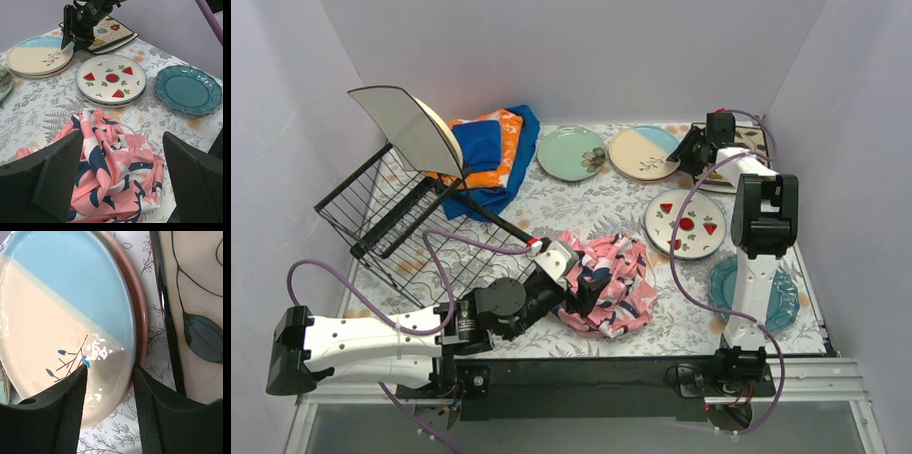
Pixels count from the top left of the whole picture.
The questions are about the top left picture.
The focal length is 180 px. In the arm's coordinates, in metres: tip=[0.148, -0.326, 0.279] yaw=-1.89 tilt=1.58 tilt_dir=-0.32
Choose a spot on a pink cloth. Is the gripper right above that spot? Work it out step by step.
Pink cloth: pixel (113, 176)
Where the gripper would land: (109, 201)
Error right in the image ≈ 0.002 m
Error up in the image ≈ 0.031 m
Image right, in the arm's axes = (cos(yaw), sin(yaw)) = (cos(-1.89), sin(-1.89)) = (-0.314, -0.949)
Image up, in the arm's axes = (-sin(yaw), cos(yaw)) = (0.949, -0.314)
Move = error right × image right + error up × image up = 0.002 × (-0.314, -0.949) + 0.031 × (0.949, -0.314) = (0.029, -0.012) m
New position = tip + move = (0.148, -0.326) + (0.029, -0.012) = (0.177, -0.338) m
Length of the move = √(0.029² + (-0.012)²) = 0.031 m
Lined up (within 0.02 m)? 0.031 ≥ 0.02, so no
